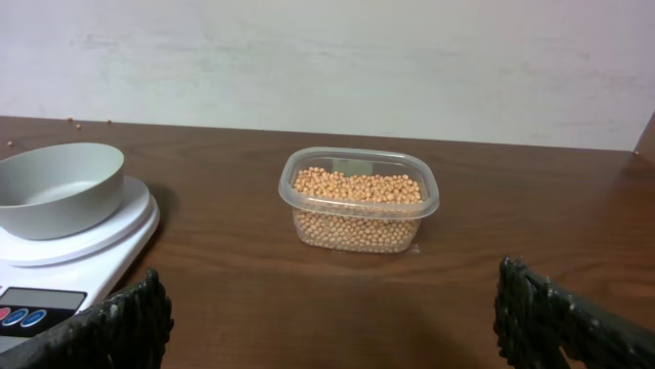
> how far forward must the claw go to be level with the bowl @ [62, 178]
24.8 cm
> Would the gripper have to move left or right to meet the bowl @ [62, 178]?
left
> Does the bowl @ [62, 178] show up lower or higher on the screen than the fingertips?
higher
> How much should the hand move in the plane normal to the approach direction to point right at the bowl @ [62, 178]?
28.2 cm to the left, 7.1 cm down
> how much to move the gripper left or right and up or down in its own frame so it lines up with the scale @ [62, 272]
22.6 cm to the left, 11.6 cm down
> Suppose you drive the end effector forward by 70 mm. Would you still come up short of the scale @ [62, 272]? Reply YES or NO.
YES
